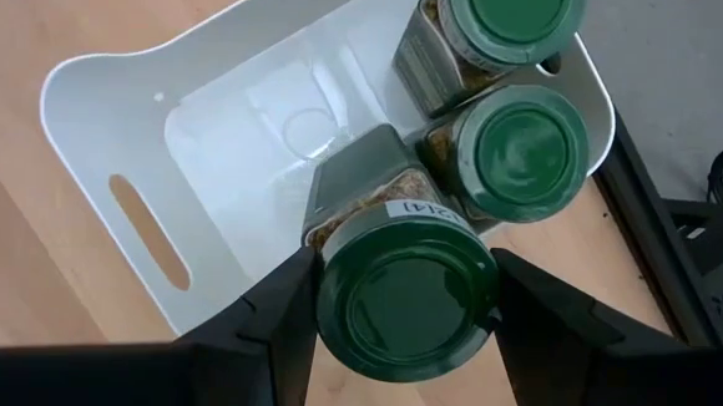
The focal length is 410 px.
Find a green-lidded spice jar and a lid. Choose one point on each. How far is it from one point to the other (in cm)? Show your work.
Green-lidded spice jar: pixel (496, 19), depth ≈ 12.7 cm
Lid: pixel (521, 145), depth ≈ 13.0 cm
Difference across the image ≈ 4.1 cm
Depth difference = 13.0 - 12.7 = 0.3 cm
Total distance = √(difference across the image² + depth difference²) = √(4.1² + 0.3²) = 4.1 cm
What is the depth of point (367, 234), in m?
0.09
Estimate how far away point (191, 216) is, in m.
0.22
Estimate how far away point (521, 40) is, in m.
0.13
